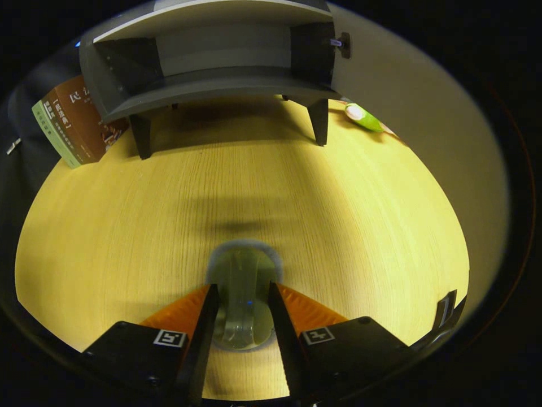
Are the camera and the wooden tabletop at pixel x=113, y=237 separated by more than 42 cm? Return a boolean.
false
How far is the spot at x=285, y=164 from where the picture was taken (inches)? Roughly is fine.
Around 11 in.
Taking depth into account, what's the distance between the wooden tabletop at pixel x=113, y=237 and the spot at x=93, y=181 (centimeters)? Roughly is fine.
Estimated: 18 cm.
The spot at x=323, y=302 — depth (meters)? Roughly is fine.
I'd say 0.17 m.
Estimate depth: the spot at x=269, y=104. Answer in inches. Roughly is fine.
The spot at x=269, y=104 sits about 17 in away.
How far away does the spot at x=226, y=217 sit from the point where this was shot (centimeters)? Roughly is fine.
Approximately 22 cm.
